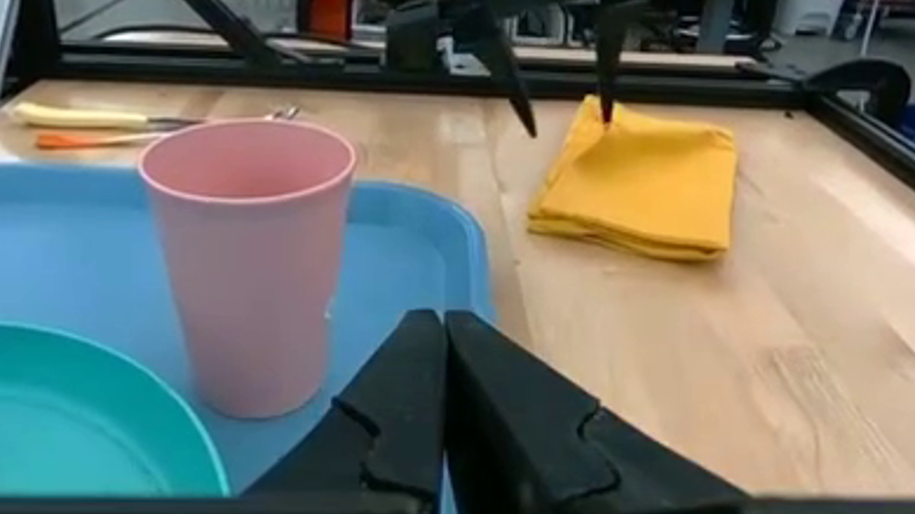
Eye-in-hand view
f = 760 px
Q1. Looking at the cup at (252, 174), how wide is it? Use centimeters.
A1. 6.5

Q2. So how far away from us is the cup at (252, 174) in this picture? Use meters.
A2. 0.322

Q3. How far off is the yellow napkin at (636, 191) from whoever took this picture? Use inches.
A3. 18.6

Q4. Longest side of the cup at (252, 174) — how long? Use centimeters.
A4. 12.3

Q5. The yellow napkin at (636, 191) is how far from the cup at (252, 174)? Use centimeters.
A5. 26.6

